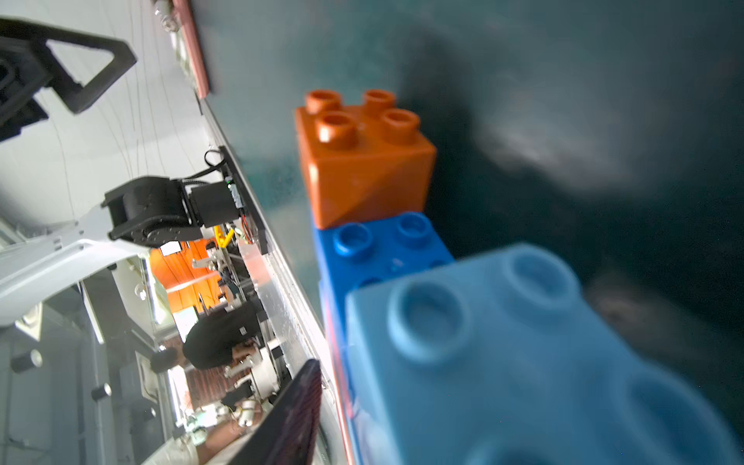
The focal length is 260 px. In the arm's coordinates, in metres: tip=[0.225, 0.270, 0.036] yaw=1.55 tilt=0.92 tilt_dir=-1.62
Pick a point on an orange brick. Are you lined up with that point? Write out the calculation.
Orange brick: at (368, 155)
Spot straight below the gripper: (434, 336)
Error right in the image ≈ -0.005 m
Error up in the image ≈ 0.074 m
Image right, in the arm's axes = (cos(yaw), sin(yaw)) = (cos(1.55), sin(1.55)) = (0.021, 1.000)
Image up, in the arm's axes = (-sin(yaw), cos(yaw)) = (-1.000, 0.021)
Move = error right * image right + error up * image up = -0.005 * (0.021, 1.000) + 0.074 * (-1.000, 0.021) = (-0.074, -0.003) m
Goal = tip + move = (0.225, 0.270) + (-0.074, -0.003) = (0.151, 0.267) m
Length of the move = sqrt((-0.074)^2 + (-0.003)^2) = 0.074 m
Lined up (within 0.02 m)? 0.074 >= 0.02, so no
